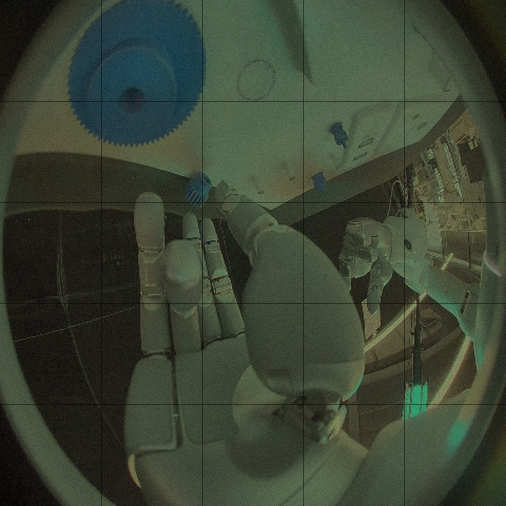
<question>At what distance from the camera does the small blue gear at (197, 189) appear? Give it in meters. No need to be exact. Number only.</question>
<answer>0.12</answer>
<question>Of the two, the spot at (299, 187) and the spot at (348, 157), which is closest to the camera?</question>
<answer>spot at (348, 157)</answer>
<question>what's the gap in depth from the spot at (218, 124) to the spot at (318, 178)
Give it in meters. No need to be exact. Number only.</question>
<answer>0.13</answer>
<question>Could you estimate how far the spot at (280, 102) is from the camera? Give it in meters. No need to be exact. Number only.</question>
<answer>0.08</answer>
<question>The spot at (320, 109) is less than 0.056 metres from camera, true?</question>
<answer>no</answer>
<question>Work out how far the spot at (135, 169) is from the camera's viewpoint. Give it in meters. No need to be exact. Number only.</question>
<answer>0.09</answer>
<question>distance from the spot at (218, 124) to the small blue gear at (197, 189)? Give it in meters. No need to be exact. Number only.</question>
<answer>0.05</answer>
